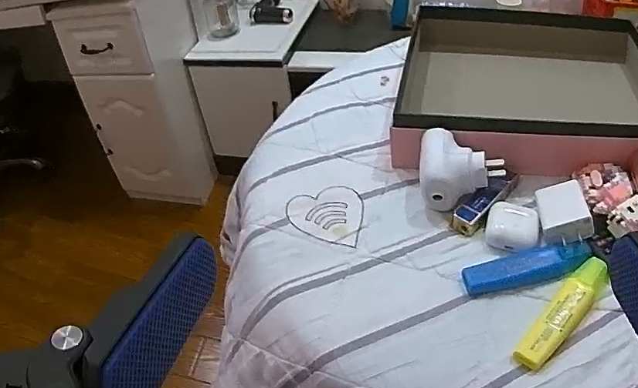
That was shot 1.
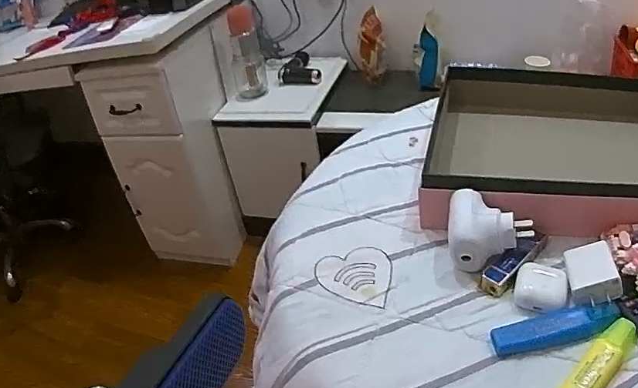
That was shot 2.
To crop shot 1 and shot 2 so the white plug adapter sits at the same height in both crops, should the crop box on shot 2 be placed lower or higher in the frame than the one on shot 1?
lower
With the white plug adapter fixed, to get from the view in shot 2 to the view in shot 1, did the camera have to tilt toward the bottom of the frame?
yes
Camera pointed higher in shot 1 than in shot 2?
no
